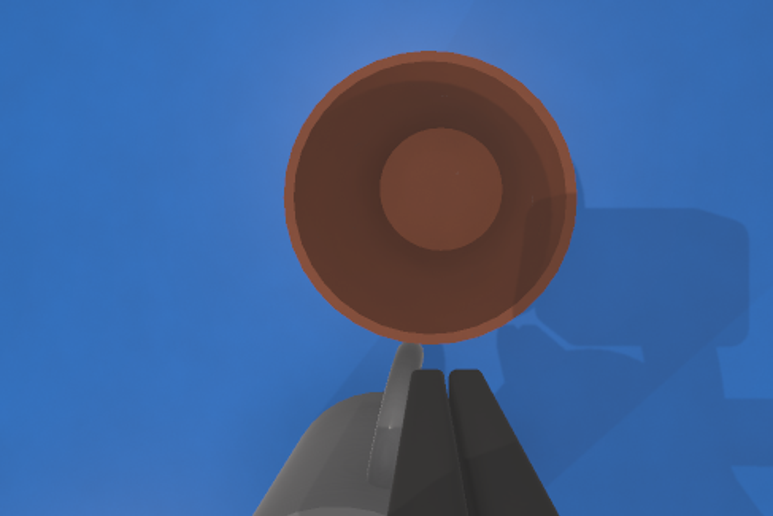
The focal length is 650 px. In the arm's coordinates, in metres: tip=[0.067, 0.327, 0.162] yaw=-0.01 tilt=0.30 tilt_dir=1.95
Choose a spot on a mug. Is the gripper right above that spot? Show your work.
Mug: pixel (340, 469)
Going straight down, the gripper lands at: (455, 282)
Offset right in the image ≈ -0.037 m
Offset up in the image ≈ -0.057 m
Image right, in the arm's axes = (cos(yaw), sin(yaw)) = (cos(-0.01), sin(-0.01)) = (1.000, -0.010)
Image up, in the arm's axes = (-sin(yaw), cos(yaw)) = (0.010, 1.000)
Move = offset right × image right + offset up × image up = -0.037 × (1.000, -0.010) + (-0.057) × (0.010, 1.000) = (-0.038, -0.057) m
Goal = tip + move = (0.067, 0.327) + (-0.038, -0.057) = (0.029, 0.270) m
Distance to move = √((-0.038)² + (-0.057)²) = 0.069 m
Lined up (within 0.02 m)? 0.069 ≥ 0.02, so no
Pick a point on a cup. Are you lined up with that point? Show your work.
Cup: pixel (430, 197)
Going straight down, the gripper lands at: (455, 282)
Offset right in the image ≈ -0.011 m
Offset up in the image ≈ 0.029 m
Image right, in the arm's axes = (cos(yaw), sin(yaw)) = (cos(-0.01), sin(-0.01)) = (1.000, -0.010)
Image up, in the arm's axes = (-sin(yaw), cos(yaw)) = (0.010, 1.000)
Move = offset right × image right + offset up × image up = -0.011 × (1.000, -0.010) + 0.029 × (0.010, 1.000) = (-0.011, 0.029) m
Goal = tip + move = (0.067, 0.327) + (-0.011, 0.029) = (0.056, 0.356) m
Distance to move = √((-0.011)² + 0.029²) = 0.031 m
Lined up (within 0.02 m)? 0.031 ≥ 0.02, so no
